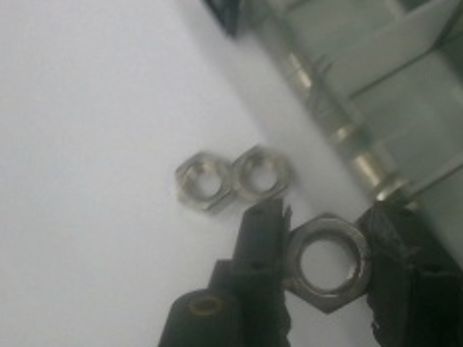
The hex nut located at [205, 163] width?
21 millimeters.
